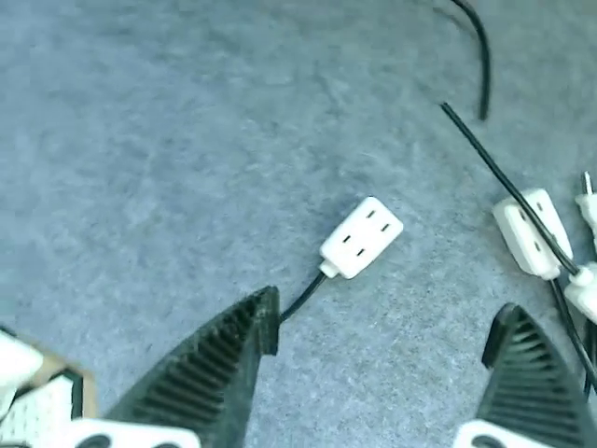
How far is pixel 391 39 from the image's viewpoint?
272 millimetres

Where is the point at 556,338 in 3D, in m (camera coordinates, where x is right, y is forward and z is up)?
(0.170, 0.288, -0.078)

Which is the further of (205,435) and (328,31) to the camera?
(328,31)

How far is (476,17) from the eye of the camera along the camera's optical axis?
27.2cm

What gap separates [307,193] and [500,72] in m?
0.15

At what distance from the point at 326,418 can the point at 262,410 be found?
0.142ft

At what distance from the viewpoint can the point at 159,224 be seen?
0.27 metres

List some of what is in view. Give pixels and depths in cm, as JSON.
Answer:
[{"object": "white plastic outlet block", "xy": [363, 238], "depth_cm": 26.6}]

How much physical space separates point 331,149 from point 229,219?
0.265 feet

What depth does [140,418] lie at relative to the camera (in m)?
0.08

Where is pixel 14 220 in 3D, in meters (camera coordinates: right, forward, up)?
(-0.190, 0.272, 0.002)

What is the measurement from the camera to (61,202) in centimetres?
27.2

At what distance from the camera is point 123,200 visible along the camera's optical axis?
27.3 cm

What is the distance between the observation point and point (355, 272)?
26.6cm

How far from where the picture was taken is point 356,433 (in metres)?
0.29

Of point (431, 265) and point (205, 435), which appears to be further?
point (431, 265)

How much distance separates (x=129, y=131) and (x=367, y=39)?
16.4 centimetres
